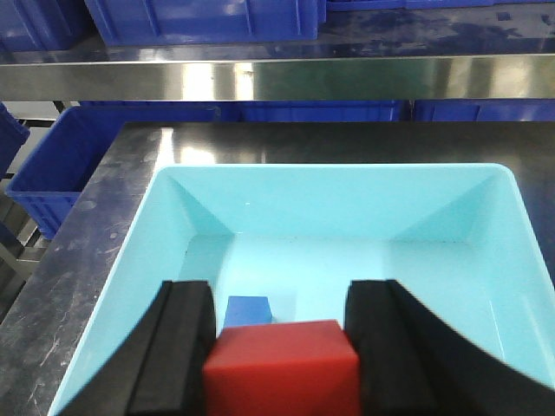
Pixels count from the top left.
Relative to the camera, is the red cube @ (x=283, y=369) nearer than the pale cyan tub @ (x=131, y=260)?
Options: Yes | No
Yes
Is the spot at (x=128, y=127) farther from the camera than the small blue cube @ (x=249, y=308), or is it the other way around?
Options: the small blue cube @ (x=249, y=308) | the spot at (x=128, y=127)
the spot at (x=128, y=127)
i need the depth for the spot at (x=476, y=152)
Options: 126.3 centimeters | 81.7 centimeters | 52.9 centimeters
52.9 centimeters
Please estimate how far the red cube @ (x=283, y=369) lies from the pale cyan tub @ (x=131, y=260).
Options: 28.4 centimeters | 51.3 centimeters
28.4 centimeters
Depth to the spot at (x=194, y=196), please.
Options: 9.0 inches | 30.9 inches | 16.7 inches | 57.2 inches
16.7 inches
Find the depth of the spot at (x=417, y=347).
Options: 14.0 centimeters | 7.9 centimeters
7.9 centimeters
